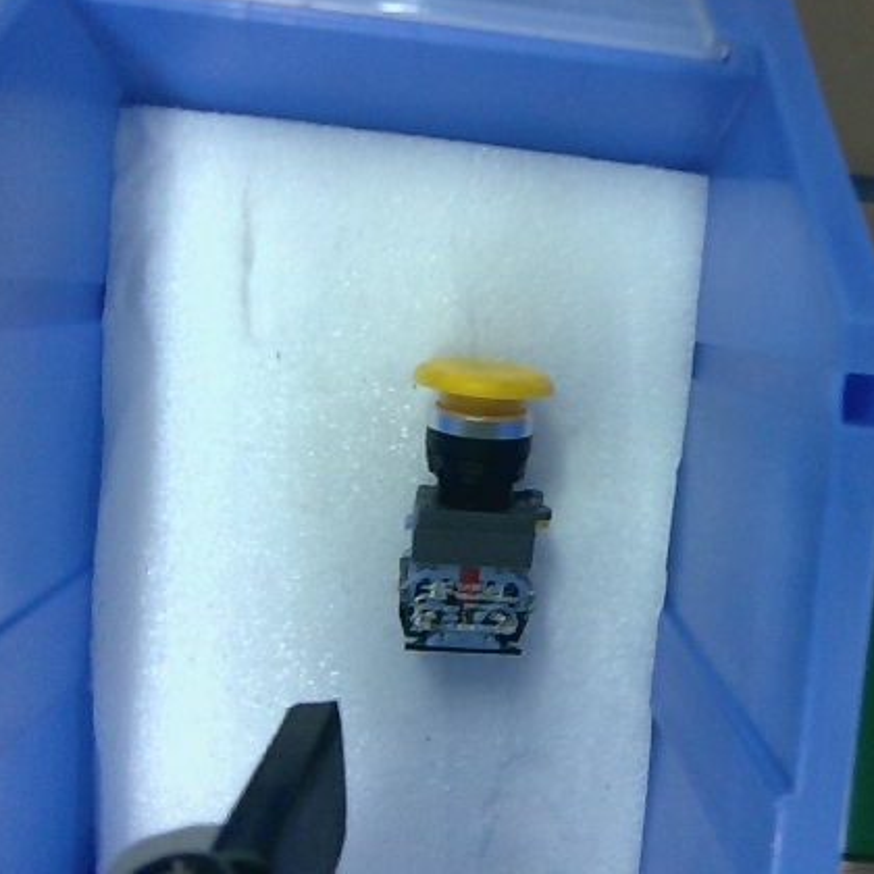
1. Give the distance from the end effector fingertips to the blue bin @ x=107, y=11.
Estimated at 21.1 cm.
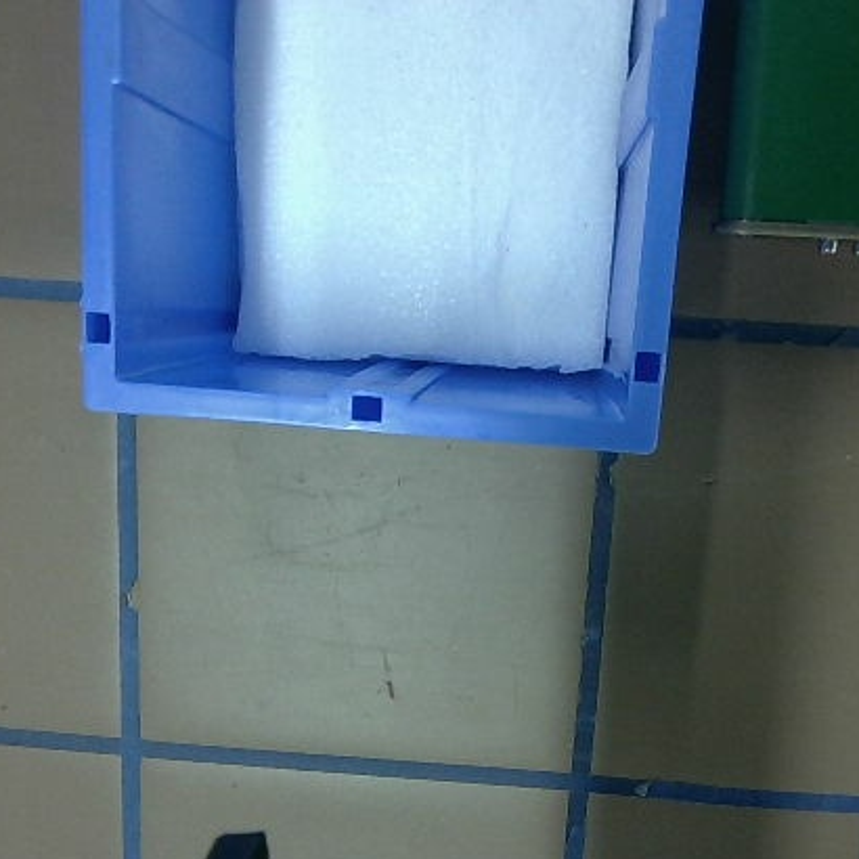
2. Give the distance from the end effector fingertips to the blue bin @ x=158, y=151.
Estimated at 30.1 cm.
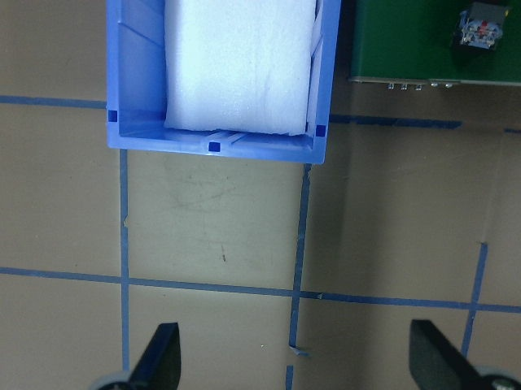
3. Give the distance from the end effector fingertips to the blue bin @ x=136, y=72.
Estimated at 30.8 cm.
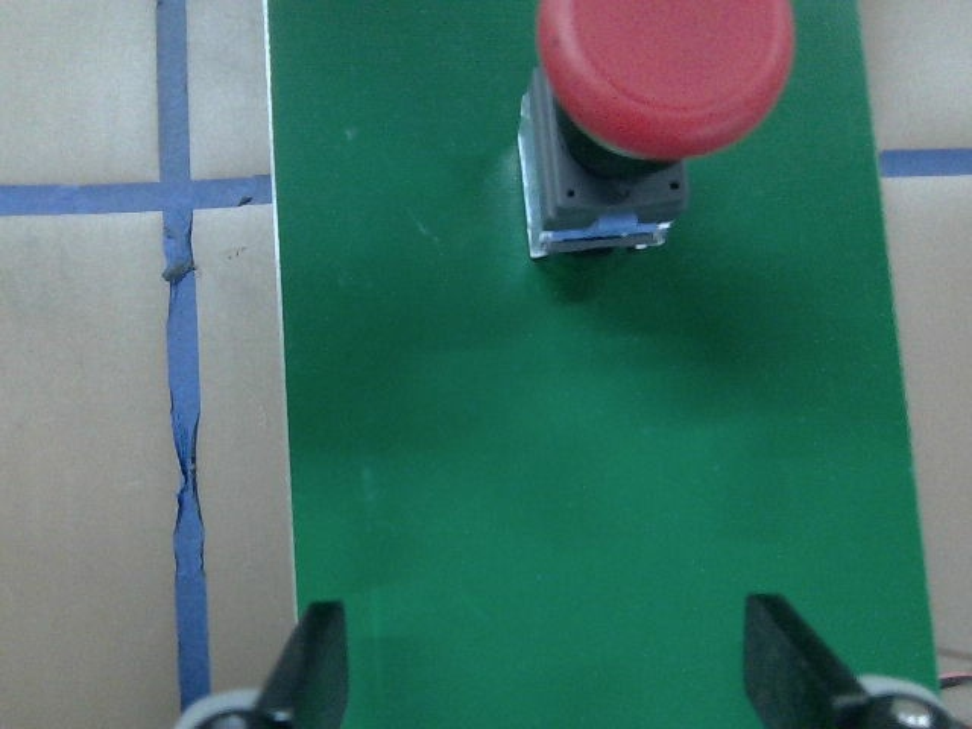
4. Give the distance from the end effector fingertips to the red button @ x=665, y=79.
Estimated at 11.5 cm.
